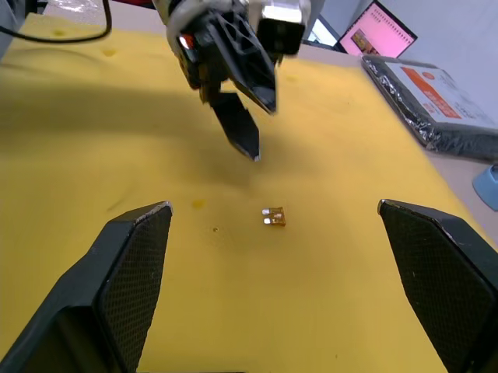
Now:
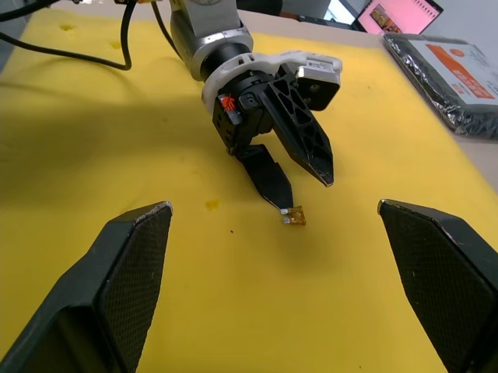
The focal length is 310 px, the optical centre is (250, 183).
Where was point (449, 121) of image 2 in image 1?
[421, 137]
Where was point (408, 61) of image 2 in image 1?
[384, 81]
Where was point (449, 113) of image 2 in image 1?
[421, 130]
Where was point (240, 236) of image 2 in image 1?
[224, 234]
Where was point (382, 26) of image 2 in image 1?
[362, 49]
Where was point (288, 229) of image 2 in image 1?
[269, 229]
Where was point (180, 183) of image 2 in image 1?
[167, 183]
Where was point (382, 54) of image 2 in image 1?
[360, 73]
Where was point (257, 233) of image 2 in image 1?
[240, 232]
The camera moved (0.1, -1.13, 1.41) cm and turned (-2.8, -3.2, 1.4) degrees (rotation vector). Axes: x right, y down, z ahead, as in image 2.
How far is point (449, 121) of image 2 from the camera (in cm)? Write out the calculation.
Match in image 1: (421, 137)
Lens distortion: small
With the camera's turn undone = (421, 137) rotated by (2.8, 3.2, -1.4) degrees = (445, 115)
Shift in y = 115 - 121 = -6 px, too small to triangulate
Depth by eye ~ 44.8 cm
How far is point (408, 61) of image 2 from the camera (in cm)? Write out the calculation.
Match in image 1: (384, 81)
Lens distortion: small
With the camera's turn undone = (384, 81) rotated by (2.8, 3.2, -1.4) degrees = (405, 57)
Shift in y = 57 - 61 = -4 px, too small to triangulate
Depth by eye ~ 52.5 cm
